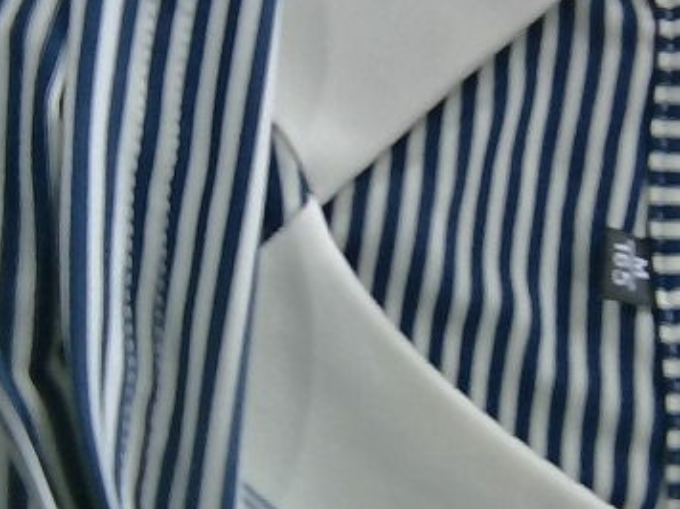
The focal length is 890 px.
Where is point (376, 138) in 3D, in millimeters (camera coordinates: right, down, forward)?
(7, -22, 166)

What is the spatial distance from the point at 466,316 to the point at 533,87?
4.8cm

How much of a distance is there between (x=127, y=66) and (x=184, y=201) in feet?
0.08

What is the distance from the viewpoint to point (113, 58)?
0.15m

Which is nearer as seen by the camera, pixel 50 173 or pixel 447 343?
pixel 50 173

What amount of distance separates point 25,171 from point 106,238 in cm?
1.7

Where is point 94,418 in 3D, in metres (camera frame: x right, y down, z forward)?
(-0.040, 0.027, 0.146)

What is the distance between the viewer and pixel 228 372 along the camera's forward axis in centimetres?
14.9

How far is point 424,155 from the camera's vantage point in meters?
0.17

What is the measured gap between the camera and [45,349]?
0.15m

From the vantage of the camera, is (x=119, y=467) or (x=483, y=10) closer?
(x=119, y=467)

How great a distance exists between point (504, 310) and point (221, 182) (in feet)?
0.20

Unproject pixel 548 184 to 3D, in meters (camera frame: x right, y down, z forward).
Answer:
(0.042, -0.014, 0.175)

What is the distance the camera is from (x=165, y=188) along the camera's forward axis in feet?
0.50

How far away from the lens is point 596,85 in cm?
17.7

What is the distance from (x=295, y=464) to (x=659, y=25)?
111mm

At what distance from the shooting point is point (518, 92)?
0.17 meters

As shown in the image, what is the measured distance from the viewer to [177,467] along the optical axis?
0.489ft

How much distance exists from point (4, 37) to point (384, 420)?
9.3 centimetres

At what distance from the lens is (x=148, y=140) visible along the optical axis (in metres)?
0.15
